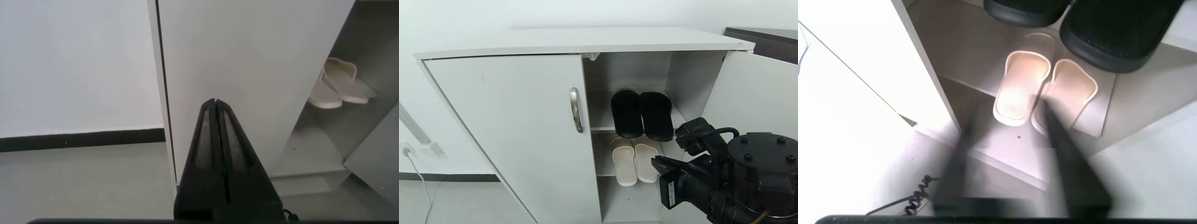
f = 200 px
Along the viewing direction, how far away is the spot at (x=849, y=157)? 28.5 inches
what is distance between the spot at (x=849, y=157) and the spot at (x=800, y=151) 7.8 inches
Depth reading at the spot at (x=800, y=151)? 29.3 inches
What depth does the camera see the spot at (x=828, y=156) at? 28.7 inches
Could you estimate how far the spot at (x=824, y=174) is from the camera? 27.9 inches
